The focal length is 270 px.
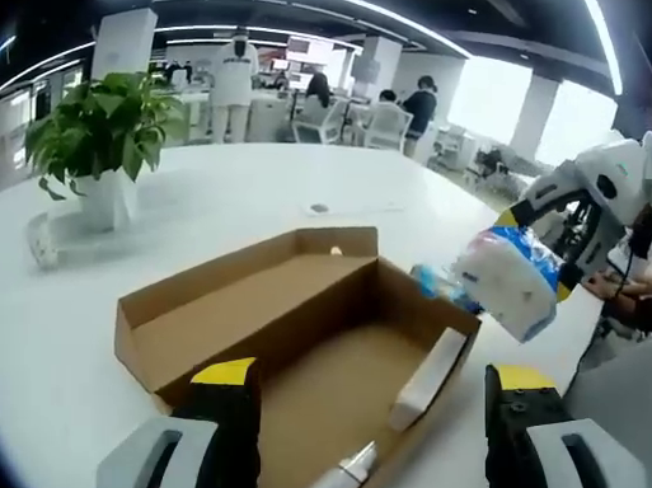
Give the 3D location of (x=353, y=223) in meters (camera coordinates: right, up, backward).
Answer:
(0.060, 0.046, -0.581)

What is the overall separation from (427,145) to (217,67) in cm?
329.7

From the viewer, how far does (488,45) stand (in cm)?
374.6

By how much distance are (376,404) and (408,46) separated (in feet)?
24.552

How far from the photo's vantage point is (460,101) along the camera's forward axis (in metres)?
4.741

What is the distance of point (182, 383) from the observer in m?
0.166

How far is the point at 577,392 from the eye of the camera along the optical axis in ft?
0.761

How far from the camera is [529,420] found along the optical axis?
0.165 feet

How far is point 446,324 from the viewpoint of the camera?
28.7cm

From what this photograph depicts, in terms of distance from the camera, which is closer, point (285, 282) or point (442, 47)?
point (285, 282)

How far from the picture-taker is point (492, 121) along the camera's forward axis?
167.42 inches

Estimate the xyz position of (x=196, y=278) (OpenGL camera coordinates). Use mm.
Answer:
(-169, -43, -318)

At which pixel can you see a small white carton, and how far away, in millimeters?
(430, 378), 218 millimeters

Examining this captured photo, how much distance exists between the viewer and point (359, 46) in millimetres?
5496

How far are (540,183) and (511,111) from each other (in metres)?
5.598

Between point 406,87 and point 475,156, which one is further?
point 406,87

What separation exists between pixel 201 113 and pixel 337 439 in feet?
11.322

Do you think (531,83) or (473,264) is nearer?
(473,264)
